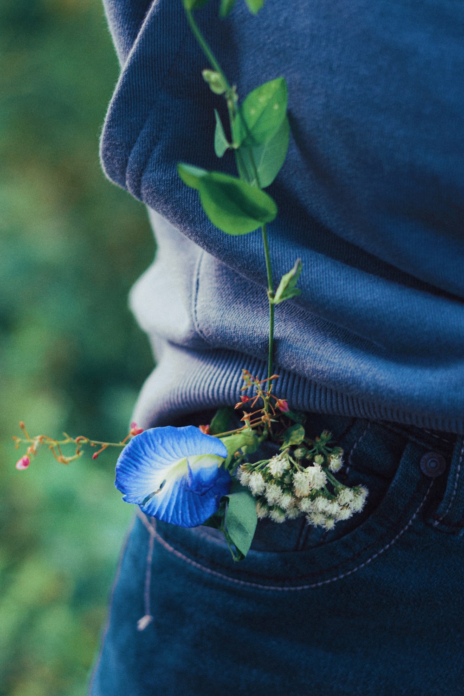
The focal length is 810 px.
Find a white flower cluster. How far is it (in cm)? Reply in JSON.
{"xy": [300, 491], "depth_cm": 34.5}
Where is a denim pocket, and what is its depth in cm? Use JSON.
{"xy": [344, 539], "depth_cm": 36.8}
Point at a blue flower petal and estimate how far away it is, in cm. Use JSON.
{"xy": [173, 474], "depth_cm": 33.6}
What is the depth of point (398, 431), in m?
0.360
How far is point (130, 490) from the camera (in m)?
0.338
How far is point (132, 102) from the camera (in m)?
0.348
